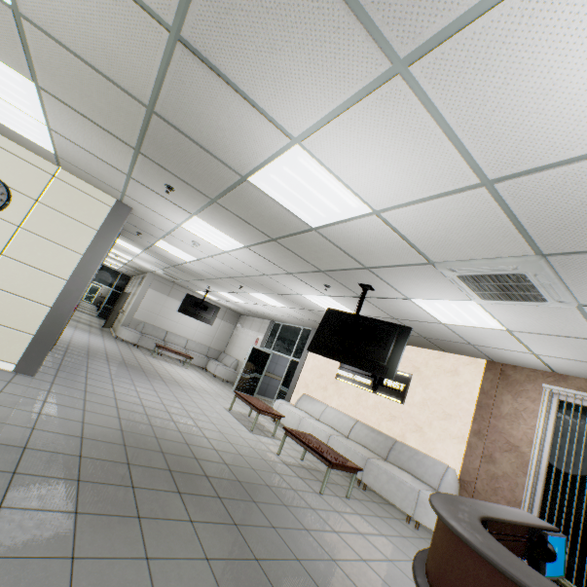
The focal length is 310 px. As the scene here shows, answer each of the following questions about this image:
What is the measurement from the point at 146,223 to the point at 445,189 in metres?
6.06

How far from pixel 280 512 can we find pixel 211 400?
5534 mm

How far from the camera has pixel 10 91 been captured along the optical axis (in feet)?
11.4

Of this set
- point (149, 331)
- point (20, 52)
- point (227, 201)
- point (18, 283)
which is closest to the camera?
point (20, 52)

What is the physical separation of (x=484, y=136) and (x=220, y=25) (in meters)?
1.65

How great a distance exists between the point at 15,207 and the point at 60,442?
3.87 meters

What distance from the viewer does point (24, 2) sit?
7.17 ft

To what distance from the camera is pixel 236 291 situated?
10409 millimetres

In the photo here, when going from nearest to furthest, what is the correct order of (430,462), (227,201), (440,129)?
(440,129)
(227,201)
(430,462)

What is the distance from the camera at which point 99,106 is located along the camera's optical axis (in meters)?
3.06

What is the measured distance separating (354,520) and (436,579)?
3.20m

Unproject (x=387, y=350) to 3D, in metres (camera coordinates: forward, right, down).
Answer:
(4.54, 1.38, 0.83)

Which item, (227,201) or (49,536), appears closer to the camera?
(49,536)

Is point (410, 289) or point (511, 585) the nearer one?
point (511, 585)

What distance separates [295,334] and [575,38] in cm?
1145

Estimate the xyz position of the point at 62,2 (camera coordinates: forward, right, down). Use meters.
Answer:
(2.05, -1.52, -1.92)

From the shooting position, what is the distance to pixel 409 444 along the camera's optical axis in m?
6.84

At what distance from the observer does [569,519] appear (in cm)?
465

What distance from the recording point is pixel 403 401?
7330 millimetres

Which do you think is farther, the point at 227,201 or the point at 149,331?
the point at 149,331

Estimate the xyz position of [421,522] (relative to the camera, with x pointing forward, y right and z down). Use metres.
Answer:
(5.22, 2.15, 3.82)

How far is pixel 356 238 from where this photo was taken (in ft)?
11.6

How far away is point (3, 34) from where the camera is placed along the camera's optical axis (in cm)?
261
